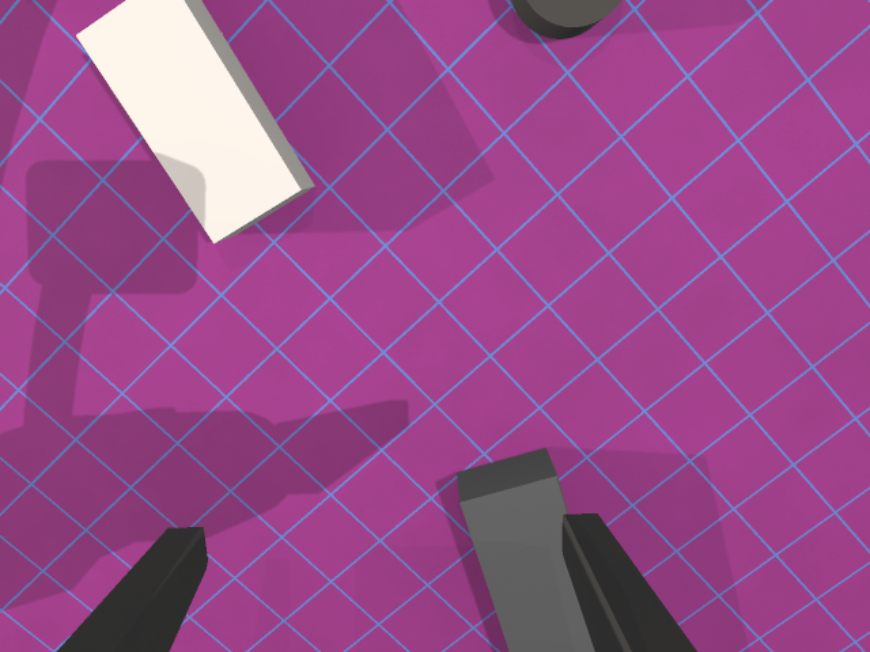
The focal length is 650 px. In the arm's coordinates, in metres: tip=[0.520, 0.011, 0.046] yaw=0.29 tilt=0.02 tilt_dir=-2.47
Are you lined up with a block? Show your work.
Block: pixel (524, 552)
Spot straight below the gripper: (402, 369)
Gap right in the image ≈ 0.044 m
Gap up in the image ≈ -0.066 m
Image right, in the arm's axes = (cos(yaw), sin(yaw)) = (cos(0.29), sin(0.29)) = (0.958, 0.286)
Image up, in the arm's axes = (-sin(yaw), cos(yaw)) = (-0.286, 0.958)
Move = gap right * image right + gap up * image up = 0.044 * (0.958, 0.286) + (-0.066) * (-0.286, 0.958) = (0.061, -0.051) m
New position = tip + move = (0.520, 0.011) + (0.061, -0.051) = (0.581, -0.040) m
Length of the move = sqrt(0.061^2 + (-0.051)^2) = 0.080 m
Lined up (within 0.02 m)? 0.080 >= 0.02, so no
